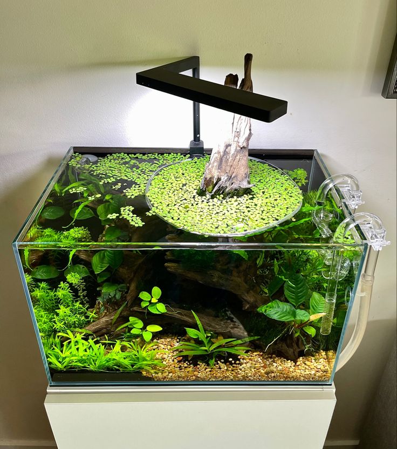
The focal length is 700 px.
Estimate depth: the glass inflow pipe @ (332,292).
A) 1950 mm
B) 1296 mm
B) 1296 mm
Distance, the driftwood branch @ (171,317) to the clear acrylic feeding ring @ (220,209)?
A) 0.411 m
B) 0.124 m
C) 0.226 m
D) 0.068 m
C) 0.226 m
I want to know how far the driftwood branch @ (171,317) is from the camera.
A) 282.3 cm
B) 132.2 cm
B) 132.2 cm
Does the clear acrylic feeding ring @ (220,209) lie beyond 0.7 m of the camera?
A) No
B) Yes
B) Yes
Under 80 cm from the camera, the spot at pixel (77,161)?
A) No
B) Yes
A) No
